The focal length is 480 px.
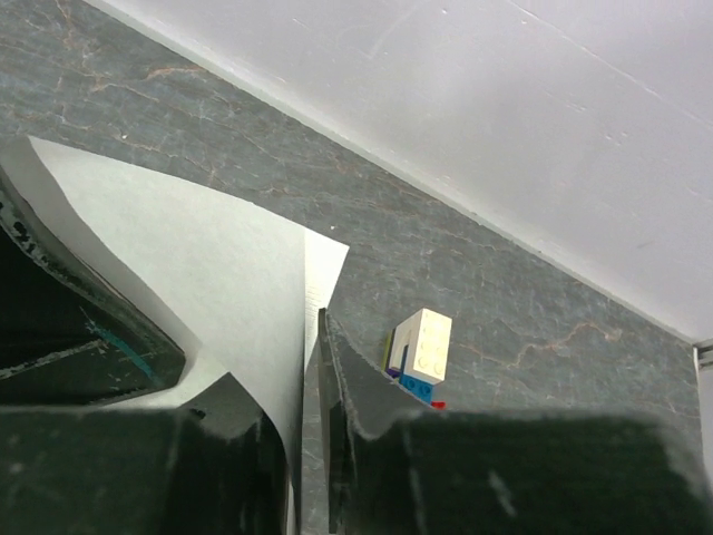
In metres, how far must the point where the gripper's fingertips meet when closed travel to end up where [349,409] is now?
0.073

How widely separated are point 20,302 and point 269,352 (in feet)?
0.176

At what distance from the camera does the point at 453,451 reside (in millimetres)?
33

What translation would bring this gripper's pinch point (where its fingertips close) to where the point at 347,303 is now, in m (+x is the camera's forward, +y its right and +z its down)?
(0.380, 0.004, 0.022)

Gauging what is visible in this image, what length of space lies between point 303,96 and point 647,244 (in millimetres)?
472

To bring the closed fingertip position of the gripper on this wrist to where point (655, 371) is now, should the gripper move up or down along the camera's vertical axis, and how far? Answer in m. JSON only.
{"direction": "down", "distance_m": 0.120}

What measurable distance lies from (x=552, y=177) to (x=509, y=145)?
67mm

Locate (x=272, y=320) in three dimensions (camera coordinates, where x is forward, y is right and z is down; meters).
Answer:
(0.133, -0.024, 0.015)

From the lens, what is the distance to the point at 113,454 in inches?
1.21

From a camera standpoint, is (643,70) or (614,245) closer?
(643,70)

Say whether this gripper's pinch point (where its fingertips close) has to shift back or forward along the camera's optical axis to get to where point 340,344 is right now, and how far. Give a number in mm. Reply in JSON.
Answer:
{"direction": "back", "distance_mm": 35}

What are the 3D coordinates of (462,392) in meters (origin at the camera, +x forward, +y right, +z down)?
(0.538, 0.115, 0.137)

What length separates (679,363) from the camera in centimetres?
69.2

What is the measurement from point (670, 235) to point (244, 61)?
56.6 centimetres

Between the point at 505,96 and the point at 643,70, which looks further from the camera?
the point at 505,96

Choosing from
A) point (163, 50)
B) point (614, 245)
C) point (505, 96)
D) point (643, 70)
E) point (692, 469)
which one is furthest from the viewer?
point (614, 245)

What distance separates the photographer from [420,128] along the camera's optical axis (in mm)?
605

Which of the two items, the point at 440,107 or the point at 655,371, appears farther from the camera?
the point at 655,371

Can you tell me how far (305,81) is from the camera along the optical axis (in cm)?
60.3

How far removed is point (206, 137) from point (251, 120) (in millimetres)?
64

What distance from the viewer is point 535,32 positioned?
1.579 ft

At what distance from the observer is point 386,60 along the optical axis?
550 mm

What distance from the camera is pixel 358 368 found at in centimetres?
9.8

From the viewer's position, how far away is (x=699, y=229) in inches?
23.42

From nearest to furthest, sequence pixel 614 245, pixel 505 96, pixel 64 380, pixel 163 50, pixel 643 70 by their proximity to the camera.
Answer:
1. pixel 64 380
2. pixel 643 70
3. pixel 505 96
4. pixel 163 50
5. pixel 614 245

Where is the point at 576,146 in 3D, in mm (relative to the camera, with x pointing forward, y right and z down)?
(560, 244, -135)

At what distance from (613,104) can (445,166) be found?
0.639 feet
